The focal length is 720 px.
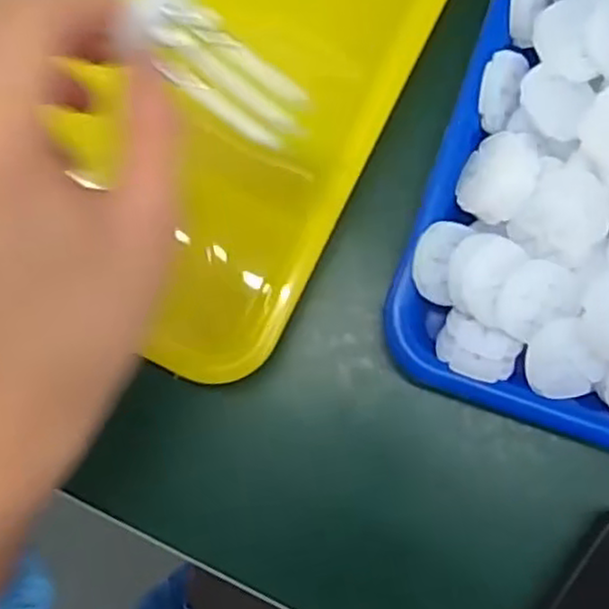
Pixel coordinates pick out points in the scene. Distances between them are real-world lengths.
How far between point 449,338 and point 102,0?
0.181 metres

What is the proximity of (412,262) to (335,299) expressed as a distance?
0.162 feet

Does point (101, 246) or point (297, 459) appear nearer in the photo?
point (101, 246)

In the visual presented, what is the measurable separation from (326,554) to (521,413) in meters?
0.117

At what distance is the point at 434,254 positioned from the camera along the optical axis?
0.313 metres

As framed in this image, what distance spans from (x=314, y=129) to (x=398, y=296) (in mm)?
85

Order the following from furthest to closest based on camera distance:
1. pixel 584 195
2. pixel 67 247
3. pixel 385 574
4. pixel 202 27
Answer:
pixel 385 574 > pixel 584 195 > pixel 202 27 > pixel 67 247

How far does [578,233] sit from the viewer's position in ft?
0.992

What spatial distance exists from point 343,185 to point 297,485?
5.66 inches

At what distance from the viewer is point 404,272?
317 mm

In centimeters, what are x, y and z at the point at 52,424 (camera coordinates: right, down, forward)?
(-8.2, 4.0, 24.3)

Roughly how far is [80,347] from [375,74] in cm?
18.6

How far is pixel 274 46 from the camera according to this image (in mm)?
350

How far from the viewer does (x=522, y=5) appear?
326 mm

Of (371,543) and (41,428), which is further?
(371,543)

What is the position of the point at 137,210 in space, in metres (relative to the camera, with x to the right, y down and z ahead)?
(-0.053, -0.029, 0.241)

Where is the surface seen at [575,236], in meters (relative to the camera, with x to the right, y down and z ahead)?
(0.116, -0.029, 0.303)

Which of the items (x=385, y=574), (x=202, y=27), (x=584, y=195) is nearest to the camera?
(x=202, y=27)

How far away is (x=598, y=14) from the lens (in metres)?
0.317

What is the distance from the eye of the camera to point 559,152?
0.321m

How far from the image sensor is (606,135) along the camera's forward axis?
302 millimetres

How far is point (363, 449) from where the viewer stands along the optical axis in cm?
34.4

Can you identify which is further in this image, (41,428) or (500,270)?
(500,270)
